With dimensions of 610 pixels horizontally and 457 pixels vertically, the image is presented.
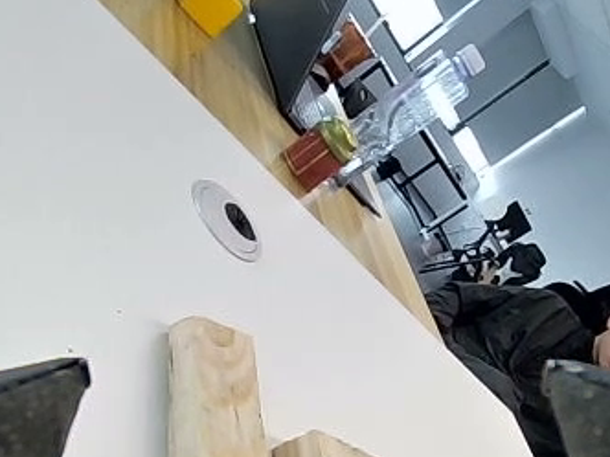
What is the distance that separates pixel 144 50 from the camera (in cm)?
41.7

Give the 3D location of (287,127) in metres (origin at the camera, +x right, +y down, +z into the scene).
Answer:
(-0.021, -0.120, 0.706)

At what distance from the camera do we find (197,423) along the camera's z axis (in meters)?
0.188

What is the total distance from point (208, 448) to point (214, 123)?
316 mm

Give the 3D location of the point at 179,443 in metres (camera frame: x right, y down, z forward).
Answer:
(-0.044, 0.075, 0.186)

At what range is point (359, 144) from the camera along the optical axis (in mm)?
723

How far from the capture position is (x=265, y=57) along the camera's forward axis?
78.5 cm

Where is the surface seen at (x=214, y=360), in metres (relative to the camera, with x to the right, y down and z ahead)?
(-0.037, 0.053, 0.217)

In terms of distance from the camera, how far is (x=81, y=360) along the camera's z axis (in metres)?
0.093

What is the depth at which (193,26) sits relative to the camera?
596 millimetres

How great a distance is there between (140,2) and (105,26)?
0.129 metres

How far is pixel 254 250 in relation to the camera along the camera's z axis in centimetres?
37.1

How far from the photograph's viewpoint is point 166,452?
0.198 meters

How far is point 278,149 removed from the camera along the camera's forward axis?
2.022 ft
